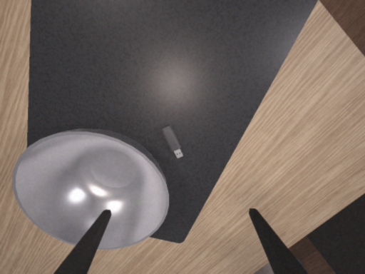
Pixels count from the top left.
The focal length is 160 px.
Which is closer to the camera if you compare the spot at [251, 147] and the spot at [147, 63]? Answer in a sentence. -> Pretty sure it's the spot at [147, 63].
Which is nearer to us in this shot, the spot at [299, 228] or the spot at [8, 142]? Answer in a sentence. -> The spot at [8, 142] is the nearer one.
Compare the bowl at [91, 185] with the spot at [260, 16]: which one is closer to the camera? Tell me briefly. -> The spot at [260, 16], it seems.
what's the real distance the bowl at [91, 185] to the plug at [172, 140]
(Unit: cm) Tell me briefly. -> ~13 cm
